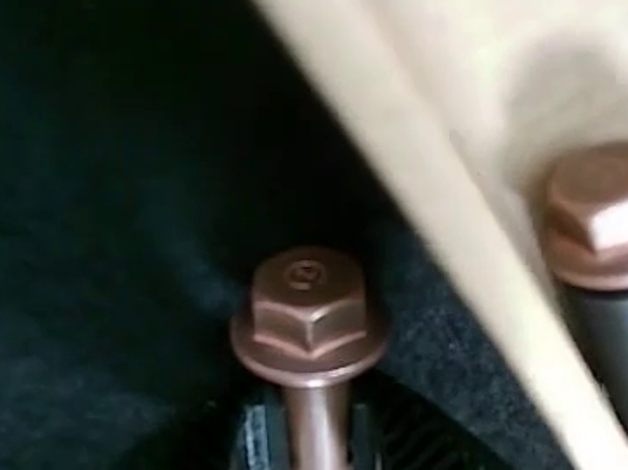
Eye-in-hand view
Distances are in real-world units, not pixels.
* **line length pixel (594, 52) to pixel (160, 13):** 0.058 meters
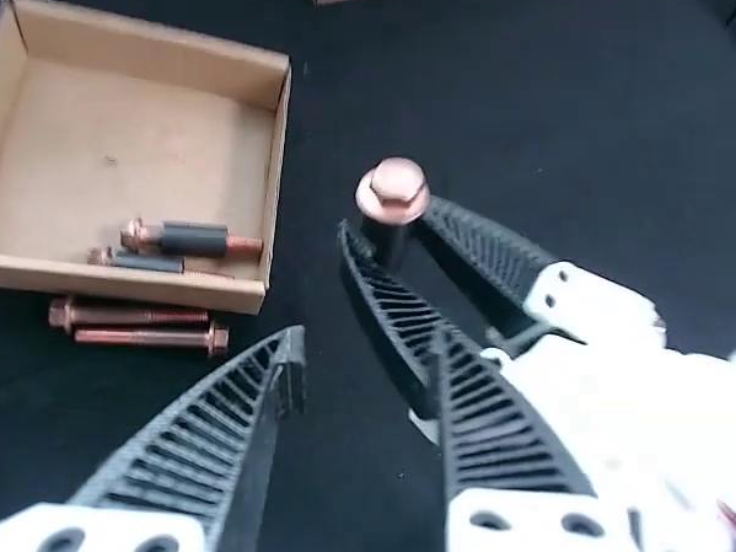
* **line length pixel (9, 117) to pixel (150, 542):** 0.324 meters
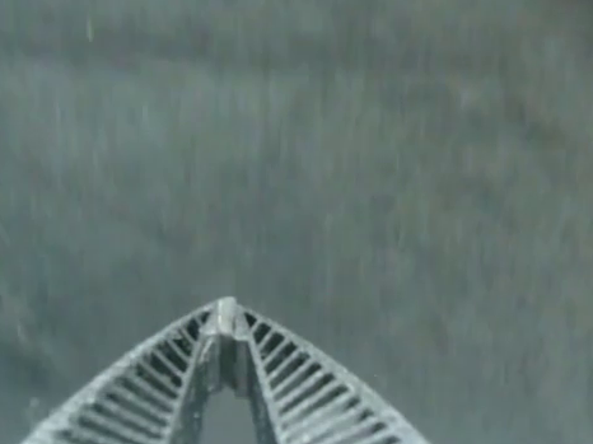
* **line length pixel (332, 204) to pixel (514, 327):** 0.060 meters
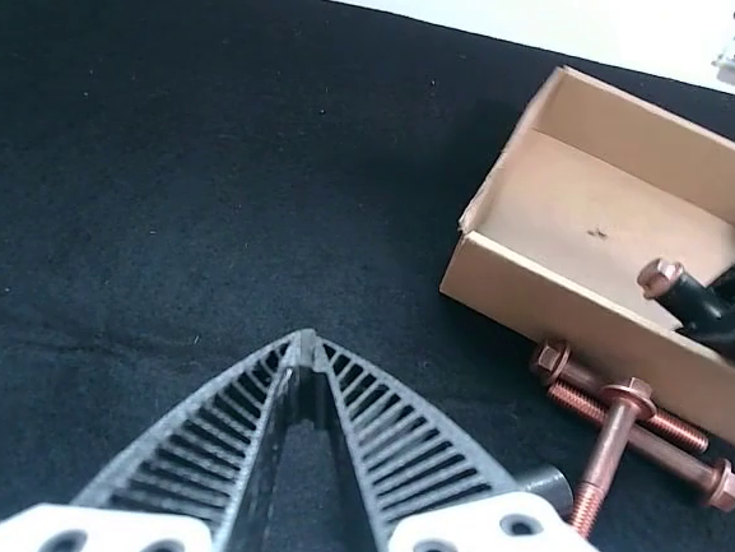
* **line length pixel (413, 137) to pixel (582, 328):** 0.150 meters
